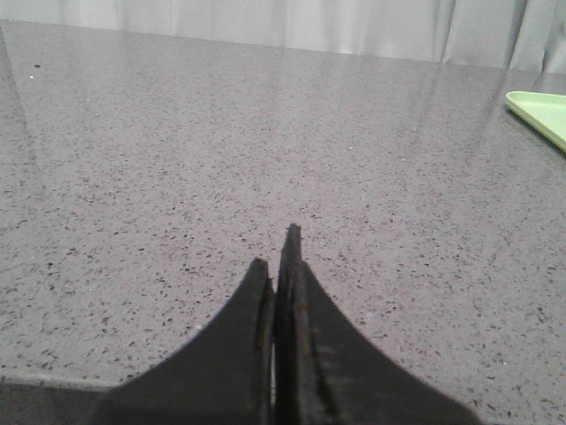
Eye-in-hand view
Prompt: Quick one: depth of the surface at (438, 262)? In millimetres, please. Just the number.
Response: 240

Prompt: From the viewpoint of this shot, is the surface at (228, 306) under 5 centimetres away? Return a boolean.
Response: false

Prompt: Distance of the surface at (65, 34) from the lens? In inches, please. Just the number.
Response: 26.1

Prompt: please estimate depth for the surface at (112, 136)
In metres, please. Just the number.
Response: 0.350

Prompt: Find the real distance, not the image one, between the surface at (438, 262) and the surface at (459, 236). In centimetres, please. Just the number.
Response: 3.5

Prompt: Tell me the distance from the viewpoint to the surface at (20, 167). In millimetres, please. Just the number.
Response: 294

